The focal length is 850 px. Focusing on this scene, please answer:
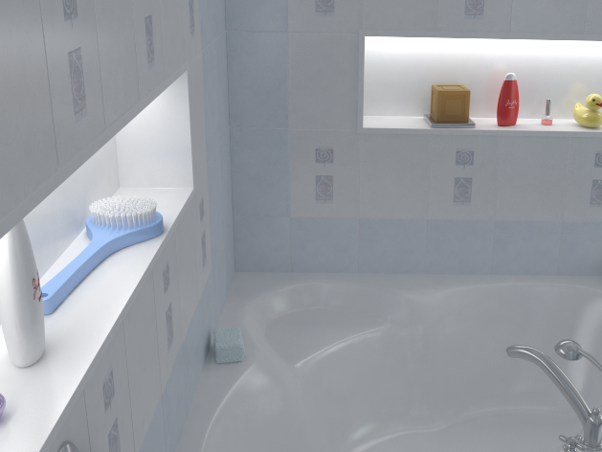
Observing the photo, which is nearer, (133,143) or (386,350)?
(133,143)

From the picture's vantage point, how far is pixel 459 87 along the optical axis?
307cm

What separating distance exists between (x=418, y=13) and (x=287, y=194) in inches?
31.1

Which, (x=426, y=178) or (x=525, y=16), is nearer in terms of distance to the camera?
(x=525, y=16)

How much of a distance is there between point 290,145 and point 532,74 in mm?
938

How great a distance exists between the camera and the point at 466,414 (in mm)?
3012

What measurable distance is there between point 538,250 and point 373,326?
0.71m

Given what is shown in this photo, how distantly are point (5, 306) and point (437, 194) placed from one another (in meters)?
1.99

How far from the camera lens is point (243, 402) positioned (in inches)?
95.4

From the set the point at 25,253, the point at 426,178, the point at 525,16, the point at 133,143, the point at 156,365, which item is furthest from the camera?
the point at 426,178

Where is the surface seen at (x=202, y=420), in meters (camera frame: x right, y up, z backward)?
(-0.26, -0.52, -2.26)

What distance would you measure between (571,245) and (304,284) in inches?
39.9

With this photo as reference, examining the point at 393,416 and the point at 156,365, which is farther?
the point at 393,416

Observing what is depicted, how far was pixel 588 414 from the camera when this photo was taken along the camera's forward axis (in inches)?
82.4

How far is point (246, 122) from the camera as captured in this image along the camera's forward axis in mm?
3034

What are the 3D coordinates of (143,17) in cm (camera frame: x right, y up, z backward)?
(-32, 42, -176)

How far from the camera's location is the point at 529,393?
121 inches

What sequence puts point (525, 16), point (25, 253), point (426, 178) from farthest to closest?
point (426, 178)
point (525, 16)
point (25, 253)

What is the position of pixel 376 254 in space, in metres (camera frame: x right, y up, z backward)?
(0.28, -0.11, -3.17)

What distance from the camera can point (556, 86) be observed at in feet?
10.2

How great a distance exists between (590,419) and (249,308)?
127cm

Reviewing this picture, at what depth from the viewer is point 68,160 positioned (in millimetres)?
1306

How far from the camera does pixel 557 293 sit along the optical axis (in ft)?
10.1
